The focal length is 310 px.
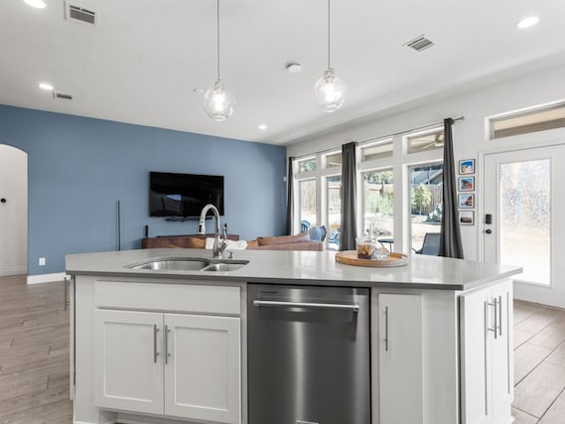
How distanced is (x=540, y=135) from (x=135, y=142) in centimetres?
628

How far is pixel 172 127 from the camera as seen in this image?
20.4 feet

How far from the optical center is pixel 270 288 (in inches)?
60.8

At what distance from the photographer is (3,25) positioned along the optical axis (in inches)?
107

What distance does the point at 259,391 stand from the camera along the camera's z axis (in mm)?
1555

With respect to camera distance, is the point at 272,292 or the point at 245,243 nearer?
the point at 272,292

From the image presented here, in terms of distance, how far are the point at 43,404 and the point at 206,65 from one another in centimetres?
340

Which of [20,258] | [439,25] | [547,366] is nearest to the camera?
[547,366]

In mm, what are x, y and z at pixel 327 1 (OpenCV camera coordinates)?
(357, -1695, 2543)

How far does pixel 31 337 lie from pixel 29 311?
0.98 meters

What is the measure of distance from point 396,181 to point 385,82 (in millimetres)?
1848

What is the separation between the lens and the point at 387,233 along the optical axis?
5771 millimetres

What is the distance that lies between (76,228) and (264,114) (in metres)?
3.83

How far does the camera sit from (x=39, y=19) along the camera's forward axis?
2.65m

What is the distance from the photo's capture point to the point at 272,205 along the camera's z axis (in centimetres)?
779

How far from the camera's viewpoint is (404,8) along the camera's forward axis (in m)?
2.66

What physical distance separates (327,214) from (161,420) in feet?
19.0

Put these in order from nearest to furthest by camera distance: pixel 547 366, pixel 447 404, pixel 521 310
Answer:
1. pixel 447 404
2. pixel 547 366
3. pixel 521 310

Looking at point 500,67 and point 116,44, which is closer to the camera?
point 116,44

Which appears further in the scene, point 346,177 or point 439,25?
point 346,177

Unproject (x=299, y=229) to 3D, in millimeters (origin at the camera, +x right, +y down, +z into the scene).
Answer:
(411, 447, 7825)

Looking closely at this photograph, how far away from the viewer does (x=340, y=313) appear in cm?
149

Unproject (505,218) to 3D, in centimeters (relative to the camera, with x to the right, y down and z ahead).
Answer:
(292, 9, 422)
